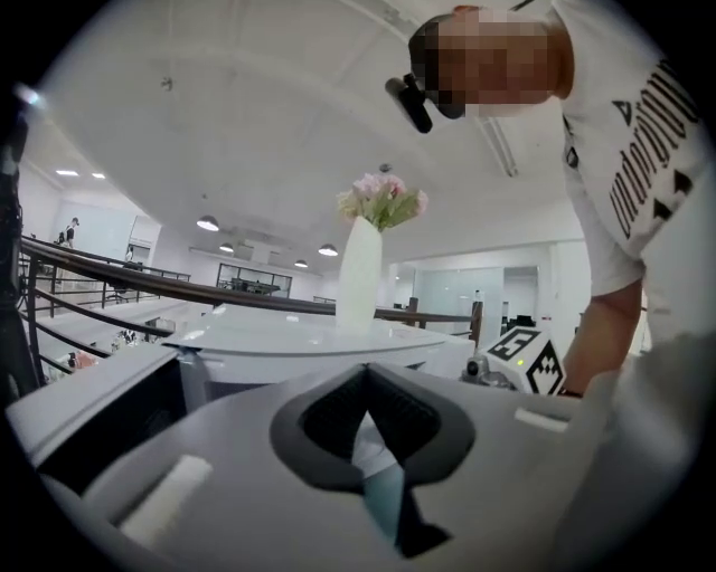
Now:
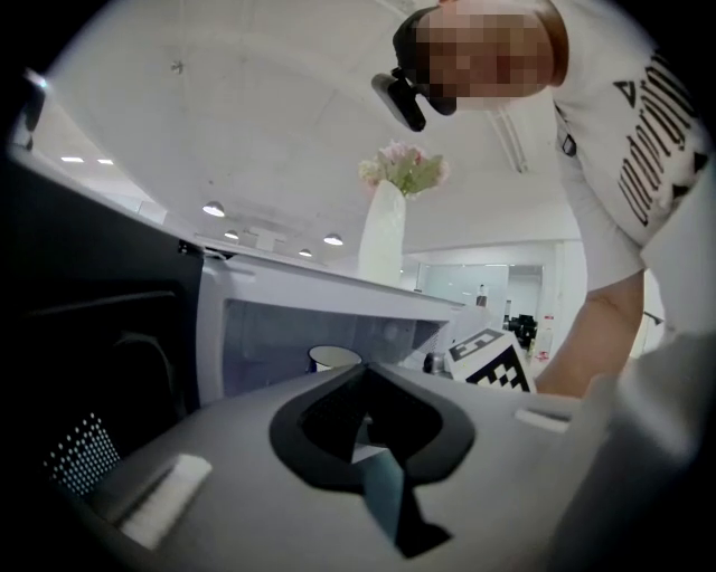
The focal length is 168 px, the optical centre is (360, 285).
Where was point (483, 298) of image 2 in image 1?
[479, 304]
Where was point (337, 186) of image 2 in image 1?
[329, 197]
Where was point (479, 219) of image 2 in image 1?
[471, 225]
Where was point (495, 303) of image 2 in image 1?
[492, 305]
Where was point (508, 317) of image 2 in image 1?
[506, 319]
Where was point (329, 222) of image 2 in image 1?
[323, 233]
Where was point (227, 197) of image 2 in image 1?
[221, 210]
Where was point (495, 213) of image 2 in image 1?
[486, 218]
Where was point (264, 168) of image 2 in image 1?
[257, 181]
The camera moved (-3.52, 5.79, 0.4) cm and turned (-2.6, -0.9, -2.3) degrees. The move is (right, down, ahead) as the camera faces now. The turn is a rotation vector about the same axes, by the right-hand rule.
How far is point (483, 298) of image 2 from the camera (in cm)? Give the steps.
Same point in image 1: (479, 304)
Lens distortion: too large to triangulate
Depth by eye ≈ 241.4 cm
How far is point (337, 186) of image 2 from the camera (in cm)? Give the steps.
Same point in image 1: (329, 197)
Lens distortion: too large to triangulate
Depth by eye ≈ 386.5 cm
